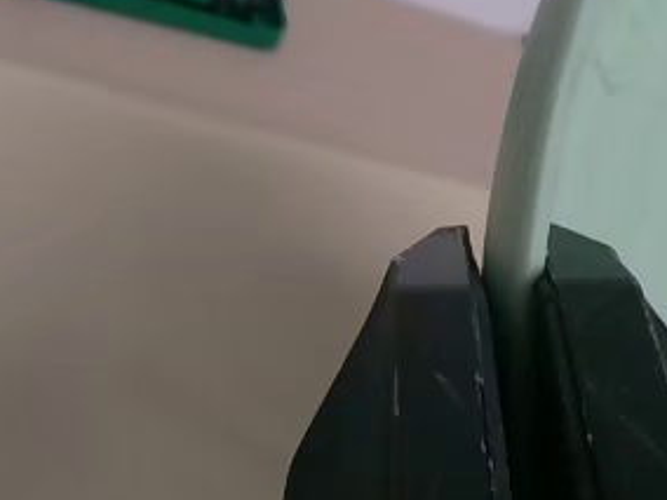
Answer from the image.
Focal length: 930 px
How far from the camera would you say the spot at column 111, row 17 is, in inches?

18.1 inches

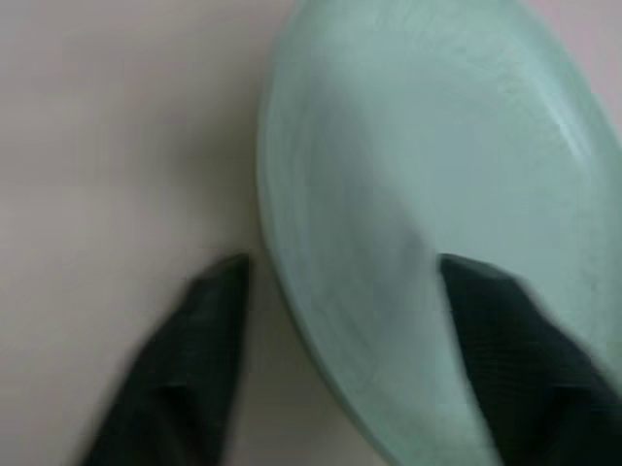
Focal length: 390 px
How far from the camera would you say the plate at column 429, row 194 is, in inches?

5.2 inches

